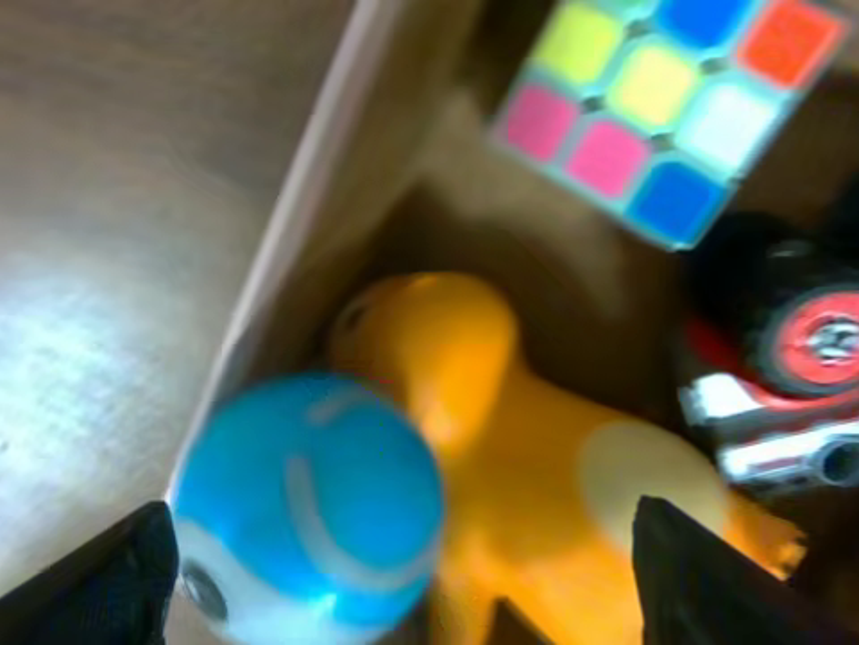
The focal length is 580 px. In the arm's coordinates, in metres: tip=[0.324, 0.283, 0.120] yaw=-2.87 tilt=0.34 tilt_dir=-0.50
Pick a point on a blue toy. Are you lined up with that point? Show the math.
Blue toy: at (308, 491)
Going straight down, the gripper lands at: (433, 437)
Error right in the image ~ -0.022 m
Error up in the image ~ -0.004 m
Image right, in the arm's axes = (cos(yaw), sin(yaw)) = (cos(-2.87), sin(-2.87)) = (-0.963, -0.268)
Image up, in the arm's axes = (-sin(yaw), cos(yaw)) = (0.268, -0.963)
Move = error right * image right + error up * image up = -0.022 * (-0.963, -0.268) + (-0.004) * (0.268, -0.963) = (0.020, 0.010) m
Target = tip + move = (0.324, 0.283) + (0.020, 0.010) = (0.344, 0.293) m
Distance to move = sqrt(0.020**2 + 0.010**2) = 0.022 m
Lined up (within 0.02 m)? 0.022 >= 0.02, so no
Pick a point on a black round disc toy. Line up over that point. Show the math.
Black round disc toy: at (813, 321)
Going straight down, the gripper lands at: (433, 437)
Error right in the image ~ 0.082 m
Error up in the image ~ 0.028 m
Image right, in the arm's axes = (cos(yaw), sin(yaw)) = (cos(-2.87), sin(-2.87)) = (-0.963, -0.268)
Image up, in the arm's axes = (-sin(yaw), cos(yaw)) = (0.268, -0.963)
Move = error right * image right + error up * image up = 0.082 * (-0.963, -0.268) + 0.028 * (0.268, -0.963) = (-0.071, -0.049) m
Target = tip + move = (0.324, 0.283) + (-0.071, -0.049) = (0.253, 0.234) m
Distance to move = sqrt((-0.071)**2 + (-0.049)**2) = 0.086 m
Lined up before the move (within 0.02 m)? 0.086 >= 0.02, so no
